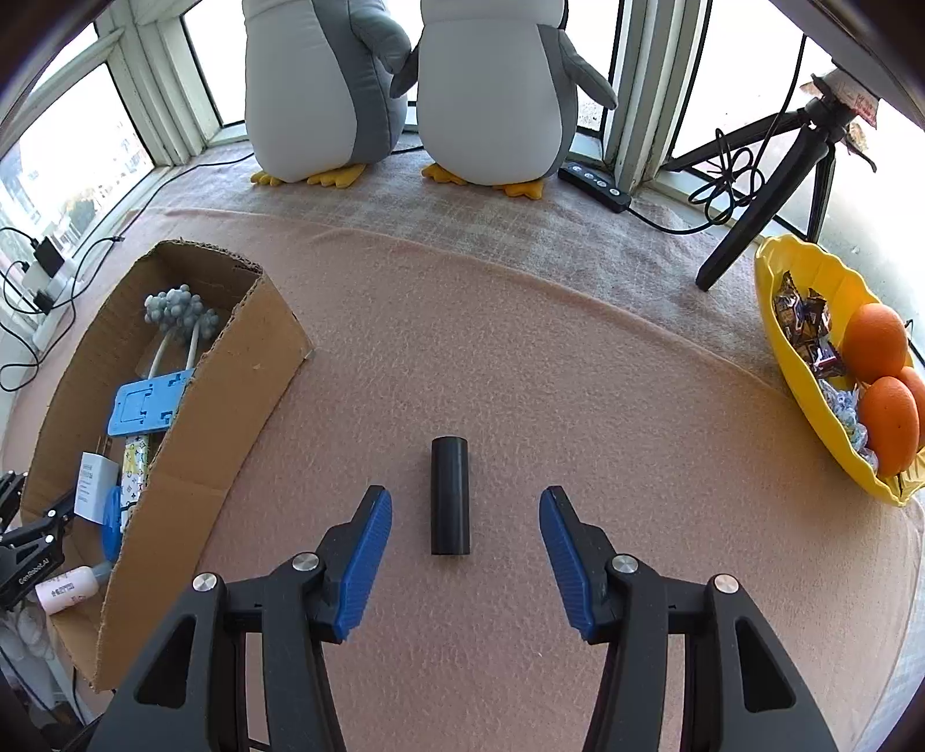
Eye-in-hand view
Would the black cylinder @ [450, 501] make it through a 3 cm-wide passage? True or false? true
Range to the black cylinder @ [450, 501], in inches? approx. 5.8 in
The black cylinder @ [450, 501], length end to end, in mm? approx. 52 mm
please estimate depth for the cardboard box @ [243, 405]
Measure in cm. approx. 15.2 cm
